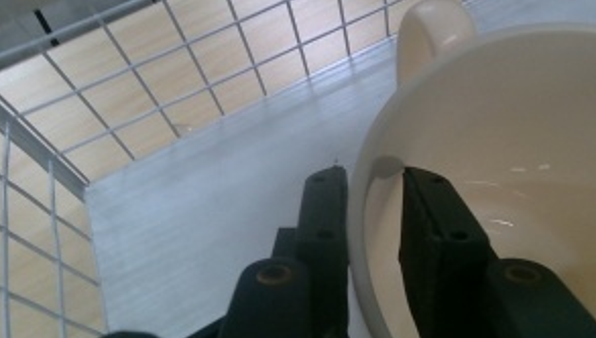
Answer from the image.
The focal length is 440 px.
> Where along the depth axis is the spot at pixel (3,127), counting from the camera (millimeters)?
Estimated at 193 millimeters.
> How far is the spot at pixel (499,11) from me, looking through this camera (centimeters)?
Maybe 24 centimeters.
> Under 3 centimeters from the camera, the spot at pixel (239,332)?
No.
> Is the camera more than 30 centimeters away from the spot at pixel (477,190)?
No.
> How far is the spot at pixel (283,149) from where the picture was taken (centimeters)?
Estimated at 22 centimeters.
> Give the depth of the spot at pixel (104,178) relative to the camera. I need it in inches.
Estimated at 9 inches.
